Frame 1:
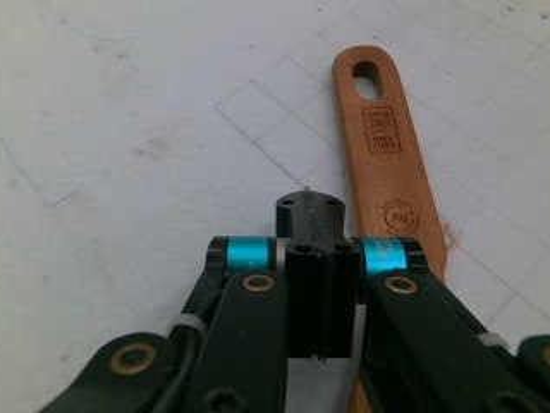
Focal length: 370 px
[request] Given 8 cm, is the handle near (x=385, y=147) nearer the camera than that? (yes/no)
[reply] no
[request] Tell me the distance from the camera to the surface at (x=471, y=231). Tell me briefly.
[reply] About 12.1 cm from the camera.
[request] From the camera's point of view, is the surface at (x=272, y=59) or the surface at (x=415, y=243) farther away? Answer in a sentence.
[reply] My answer is the surface at (x=272, y=59).
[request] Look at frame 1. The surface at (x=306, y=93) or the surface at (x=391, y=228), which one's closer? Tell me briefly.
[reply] Going with the surface at (x=391, y=228).
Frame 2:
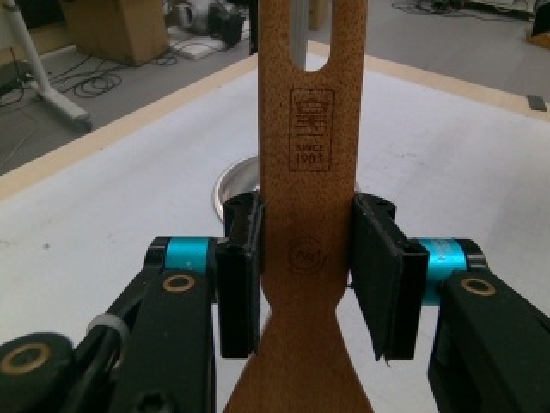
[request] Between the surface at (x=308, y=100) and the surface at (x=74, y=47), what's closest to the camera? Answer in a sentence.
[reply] I'd say the surface at (x=308, y=100).
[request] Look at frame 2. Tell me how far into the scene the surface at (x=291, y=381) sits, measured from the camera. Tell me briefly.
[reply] 9.8 cm or so.
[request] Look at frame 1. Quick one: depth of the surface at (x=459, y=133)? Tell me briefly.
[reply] 13.9 cm from the camera.
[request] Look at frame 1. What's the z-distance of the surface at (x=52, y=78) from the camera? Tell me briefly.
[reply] Depth: 16.4 cm.
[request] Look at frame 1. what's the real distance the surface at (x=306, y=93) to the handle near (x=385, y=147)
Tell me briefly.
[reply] About 4.2 cm, straight-line.
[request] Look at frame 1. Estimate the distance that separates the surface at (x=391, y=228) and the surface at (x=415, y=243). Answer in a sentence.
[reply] My estimate is 3.6 cm.
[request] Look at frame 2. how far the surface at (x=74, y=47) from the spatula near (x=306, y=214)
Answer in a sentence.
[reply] They're about 281.4 cm apart.
